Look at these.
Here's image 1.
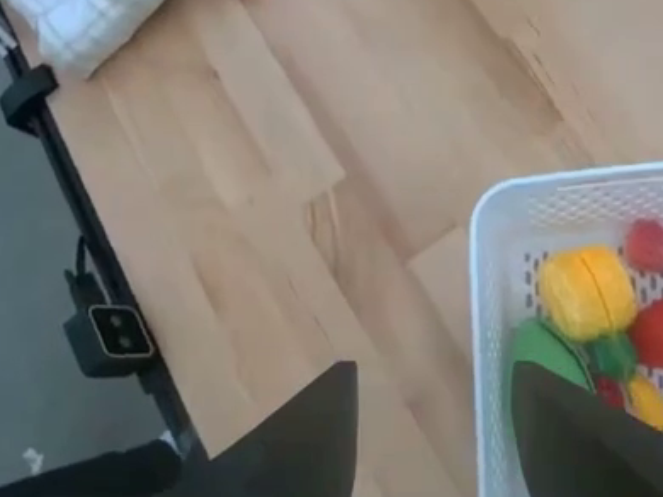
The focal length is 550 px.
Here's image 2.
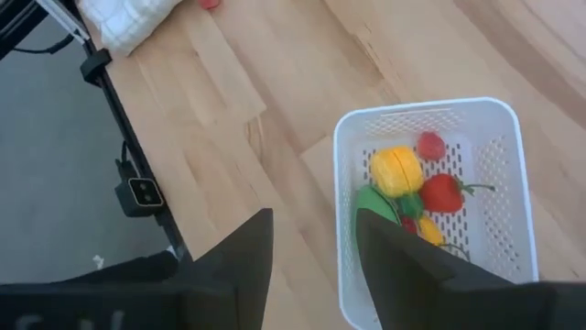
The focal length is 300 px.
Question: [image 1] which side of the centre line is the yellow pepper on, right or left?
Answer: Right.

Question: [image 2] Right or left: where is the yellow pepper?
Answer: Right.

